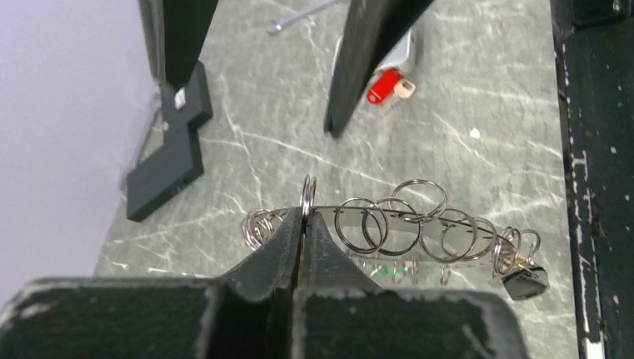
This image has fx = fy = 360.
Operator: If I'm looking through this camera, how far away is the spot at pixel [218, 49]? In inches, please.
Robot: 28 in
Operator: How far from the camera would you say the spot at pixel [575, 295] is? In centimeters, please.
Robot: 27 cm
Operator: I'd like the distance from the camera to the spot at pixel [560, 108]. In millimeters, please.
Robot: 322 mm
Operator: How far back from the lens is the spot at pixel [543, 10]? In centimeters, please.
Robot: 36 cm
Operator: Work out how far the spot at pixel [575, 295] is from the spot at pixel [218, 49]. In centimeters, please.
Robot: 67 cm
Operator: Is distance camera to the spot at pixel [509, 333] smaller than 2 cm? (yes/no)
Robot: no
